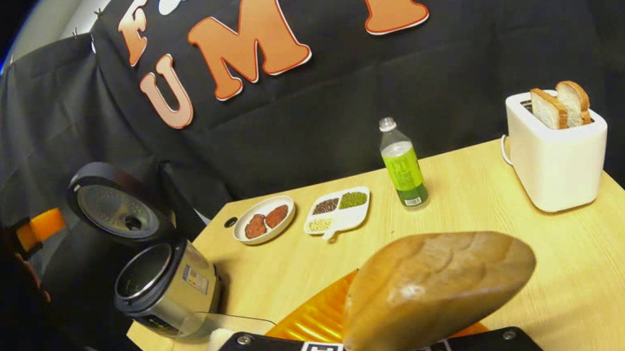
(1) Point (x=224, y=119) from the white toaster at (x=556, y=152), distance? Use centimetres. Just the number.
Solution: 88.9
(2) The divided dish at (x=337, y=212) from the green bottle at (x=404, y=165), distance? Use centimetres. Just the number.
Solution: 21.7
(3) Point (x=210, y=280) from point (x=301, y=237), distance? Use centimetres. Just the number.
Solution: 24.2
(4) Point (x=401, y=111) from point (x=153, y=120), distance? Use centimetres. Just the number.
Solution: 102.2
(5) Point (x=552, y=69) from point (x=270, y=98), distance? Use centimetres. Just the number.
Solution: 79.0
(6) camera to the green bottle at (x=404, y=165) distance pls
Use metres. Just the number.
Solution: 0.430
